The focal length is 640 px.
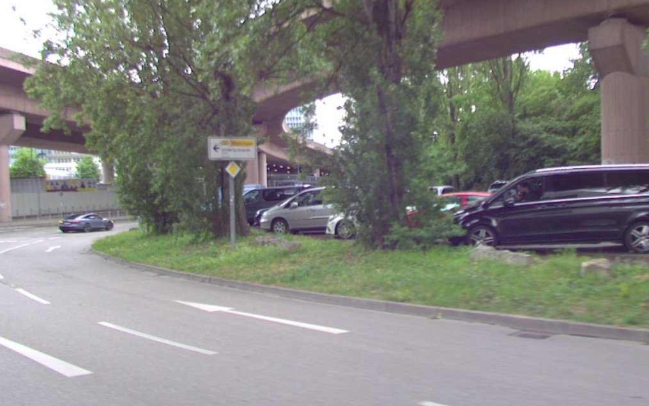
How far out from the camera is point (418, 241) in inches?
570

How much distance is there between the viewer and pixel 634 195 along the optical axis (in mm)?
13558

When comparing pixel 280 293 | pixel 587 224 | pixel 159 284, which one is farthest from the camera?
pixel 159 284

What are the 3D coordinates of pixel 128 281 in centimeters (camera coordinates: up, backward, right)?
(-188, -1580, -482)

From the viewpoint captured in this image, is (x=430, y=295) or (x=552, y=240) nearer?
(x=430, y=295)

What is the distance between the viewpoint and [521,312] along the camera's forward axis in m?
8.86

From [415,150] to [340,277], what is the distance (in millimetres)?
3282

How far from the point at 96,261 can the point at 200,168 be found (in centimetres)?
480

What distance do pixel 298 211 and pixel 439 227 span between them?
10.5 m

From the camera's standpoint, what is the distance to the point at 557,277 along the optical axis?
426 inches

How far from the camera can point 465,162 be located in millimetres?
14735

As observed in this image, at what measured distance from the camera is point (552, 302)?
9.14m

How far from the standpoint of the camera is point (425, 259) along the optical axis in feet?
44.0

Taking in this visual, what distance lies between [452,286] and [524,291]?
1.20 metres

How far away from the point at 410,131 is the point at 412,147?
0.55m

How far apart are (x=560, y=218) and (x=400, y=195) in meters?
3.62

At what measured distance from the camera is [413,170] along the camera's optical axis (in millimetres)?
14504

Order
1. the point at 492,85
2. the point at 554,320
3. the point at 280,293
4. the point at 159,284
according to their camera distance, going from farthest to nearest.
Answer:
the point at 492,85
the point at 159,284
the point at 280,293
the point at 554,320

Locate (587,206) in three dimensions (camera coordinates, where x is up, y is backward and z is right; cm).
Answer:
(-8, -1371, 574)

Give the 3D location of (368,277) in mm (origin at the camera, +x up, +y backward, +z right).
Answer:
(-1395, -12243, 851)

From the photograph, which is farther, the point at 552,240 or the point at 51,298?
the point at 552,240

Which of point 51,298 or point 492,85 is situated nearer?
point 51,298

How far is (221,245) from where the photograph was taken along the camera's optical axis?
21.4m
